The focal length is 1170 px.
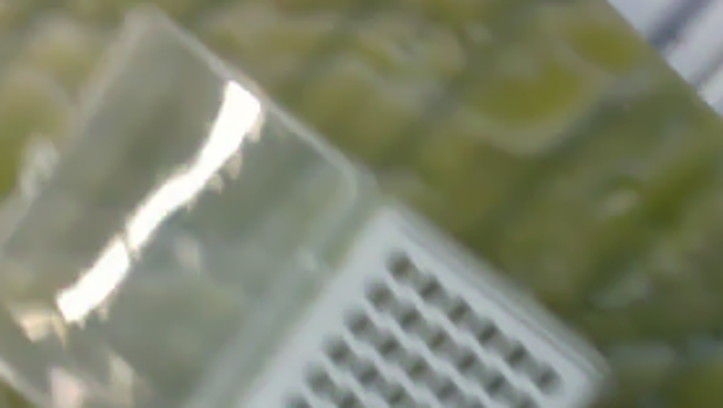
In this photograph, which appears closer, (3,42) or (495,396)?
(495,396)

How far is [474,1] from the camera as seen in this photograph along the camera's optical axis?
0.376 m

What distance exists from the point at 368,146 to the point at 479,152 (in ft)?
0.119

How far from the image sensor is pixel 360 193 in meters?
0.380

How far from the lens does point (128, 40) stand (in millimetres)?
393

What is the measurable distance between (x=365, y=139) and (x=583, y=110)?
0.232 ft

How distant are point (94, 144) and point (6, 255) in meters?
0.047

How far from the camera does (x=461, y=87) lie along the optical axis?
14.83 inches

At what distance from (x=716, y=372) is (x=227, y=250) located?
6.41 inches

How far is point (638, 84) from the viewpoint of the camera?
14.51 inches

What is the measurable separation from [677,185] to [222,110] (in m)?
0.148

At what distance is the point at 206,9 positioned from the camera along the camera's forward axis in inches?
15.33

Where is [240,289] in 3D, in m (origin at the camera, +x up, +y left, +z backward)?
(-0.028, 0.039, -0.387)

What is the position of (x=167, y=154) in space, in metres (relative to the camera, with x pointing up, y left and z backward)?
(0.016, 0.063, -0.391)

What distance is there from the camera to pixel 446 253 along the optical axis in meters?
0.325

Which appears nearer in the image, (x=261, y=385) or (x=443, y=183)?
(x=261, y=385)

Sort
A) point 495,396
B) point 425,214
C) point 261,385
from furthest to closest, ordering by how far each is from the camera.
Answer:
point 425,214 → point 261,385 → point 495,396

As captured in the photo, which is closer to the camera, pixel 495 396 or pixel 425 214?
pixel 495 396

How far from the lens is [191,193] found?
390 mm

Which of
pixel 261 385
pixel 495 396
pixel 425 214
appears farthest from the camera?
pixel 425 214

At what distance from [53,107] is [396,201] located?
11.7cm

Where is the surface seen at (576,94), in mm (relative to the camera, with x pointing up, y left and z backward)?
(35, -68, -371)

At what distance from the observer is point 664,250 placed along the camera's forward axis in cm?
36.7
